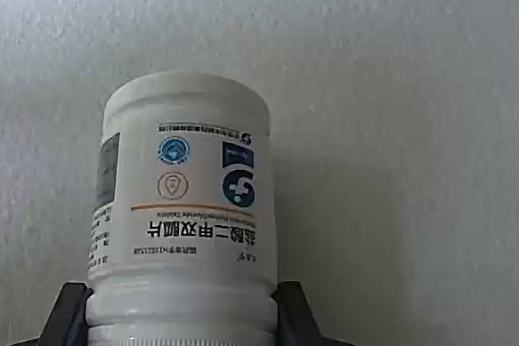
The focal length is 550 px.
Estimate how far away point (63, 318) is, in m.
0.100
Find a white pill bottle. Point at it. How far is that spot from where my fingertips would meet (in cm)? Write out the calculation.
Where the fingertips would meet: at (188, 307), depth ~ 12.9 cm
White pill bottle: at (182, 226), depth ~ 10.1 cm
Ahead = object depth - fingertip depth = 10.1 - 12.9 = -2.8 cm
Right of the fingertips ~ -0.1 cm
Down from the fingertips ~ -2.4 cm
Total distance = sqrt(ahead**2 + right**2 + down**2) = sqrt((-2.8)**2 + (-0.1)**2 + (-2.4)**2) = 3.7 cm
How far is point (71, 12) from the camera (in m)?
0.180
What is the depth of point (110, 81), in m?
0.165
